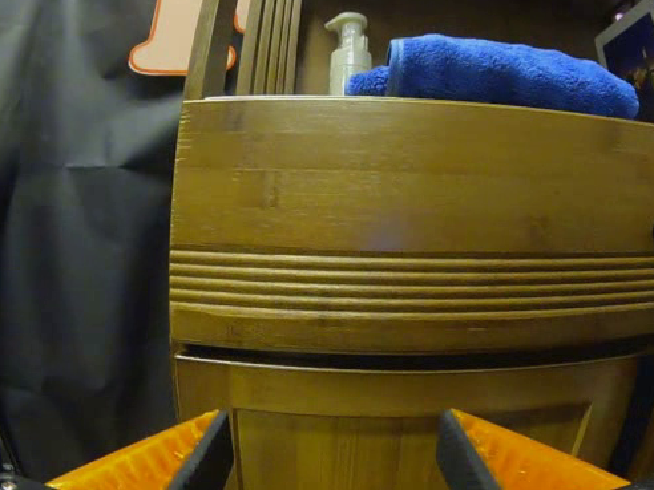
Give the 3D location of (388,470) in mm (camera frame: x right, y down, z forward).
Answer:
(33, 144, 204)

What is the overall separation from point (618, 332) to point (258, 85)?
13.89 inches

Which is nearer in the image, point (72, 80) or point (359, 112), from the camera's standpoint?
point (359, 112)

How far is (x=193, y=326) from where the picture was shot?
0.195 m

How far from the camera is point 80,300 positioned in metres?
0.510

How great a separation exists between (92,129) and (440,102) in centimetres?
52.4

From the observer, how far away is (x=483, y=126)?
0.191 metres

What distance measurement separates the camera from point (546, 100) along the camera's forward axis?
0.679 ft

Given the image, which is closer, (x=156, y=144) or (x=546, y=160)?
(x=546, y=160)

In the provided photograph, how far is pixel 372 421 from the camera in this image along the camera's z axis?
0.200m

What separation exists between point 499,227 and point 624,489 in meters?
0.145

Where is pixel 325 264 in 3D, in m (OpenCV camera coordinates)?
(-0.001, 0.010, 0.193)

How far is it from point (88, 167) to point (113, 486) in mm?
549

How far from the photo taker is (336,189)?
194 mm

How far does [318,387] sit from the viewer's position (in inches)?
7.74

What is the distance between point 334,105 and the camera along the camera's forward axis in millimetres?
194
